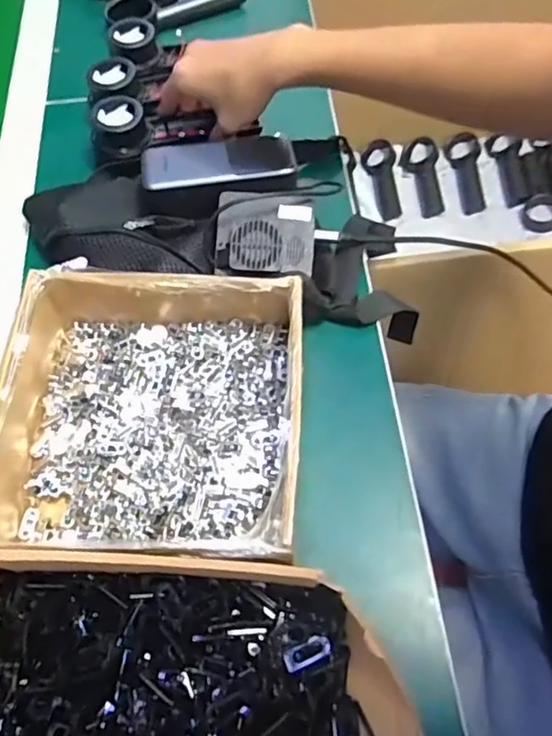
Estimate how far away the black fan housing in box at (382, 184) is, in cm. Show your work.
Edge pixels: (371, 142), (400, 216)
Actual size ≈ 13.4 cm
Size in the image = √((400 - 371)² + (216 - 142)²) = 79 px
Focal length ≈ 590 px
Depth = focal length × actual size / size in the image = 590 × 13.4 / 79 = 100.1 cm
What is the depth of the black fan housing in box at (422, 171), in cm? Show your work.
Edge pixels: (418, 137), (427, 218)
Actual size ≈ 13.7 cm
Size in the image = √((427 - 418)² + (218 - 137)²) = 81 px
Depth = focal length × actual size / size in the image = 590 × 13.7 / 81 = 99.8 cm
